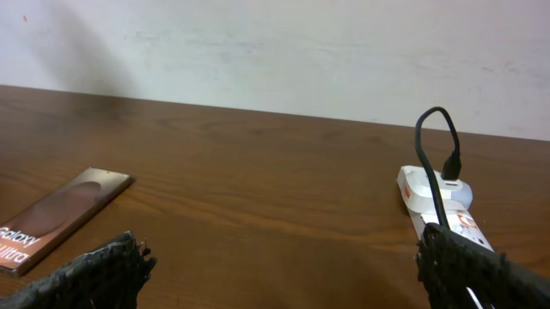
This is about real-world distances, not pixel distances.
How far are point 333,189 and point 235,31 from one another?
353mm

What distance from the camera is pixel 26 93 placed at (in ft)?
2.198

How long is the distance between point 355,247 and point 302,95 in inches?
13.76

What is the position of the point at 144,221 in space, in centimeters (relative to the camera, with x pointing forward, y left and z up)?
(32.8, 15.1, -8.1)

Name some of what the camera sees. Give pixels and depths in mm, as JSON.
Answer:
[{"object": "pale wall", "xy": [257, 51], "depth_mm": 543}, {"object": "socket", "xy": [418, 187], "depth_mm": 320}, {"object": "black plug", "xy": [451, 165], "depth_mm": 327}]

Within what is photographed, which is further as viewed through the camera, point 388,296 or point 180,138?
point 180,138

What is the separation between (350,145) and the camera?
49.3 centimetres

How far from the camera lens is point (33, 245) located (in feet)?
0.925

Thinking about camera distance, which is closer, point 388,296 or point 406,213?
point 388,296

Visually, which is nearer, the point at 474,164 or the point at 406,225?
the point at 406,225

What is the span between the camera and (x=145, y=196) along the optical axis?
364 mm

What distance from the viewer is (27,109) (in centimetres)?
59.6

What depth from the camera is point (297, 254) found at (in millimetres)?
292

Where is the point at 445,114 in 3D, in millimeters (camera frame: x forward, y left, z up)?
(527, -330, 73)

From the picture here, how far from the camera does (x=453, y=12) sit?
0.449m

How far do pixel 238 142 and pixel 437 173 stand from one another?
0.307m

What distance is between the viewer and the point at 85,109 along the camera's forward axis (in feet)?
1.977

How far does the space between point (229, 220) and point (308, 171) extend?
0.149 m
